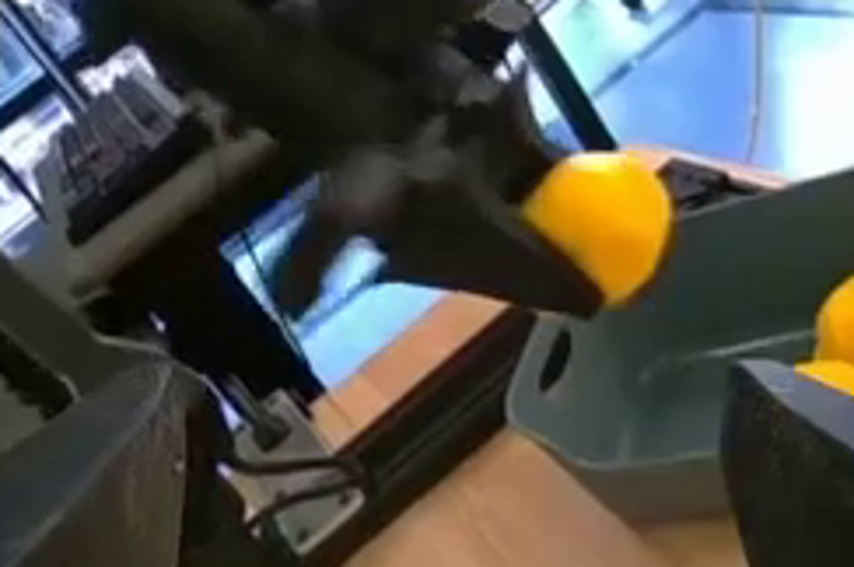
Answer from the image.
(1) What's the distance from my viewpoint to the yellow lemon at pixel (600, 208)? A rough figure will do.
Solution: 39 cm
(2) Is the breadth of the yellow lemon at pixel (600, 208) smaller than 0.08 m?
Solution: yes
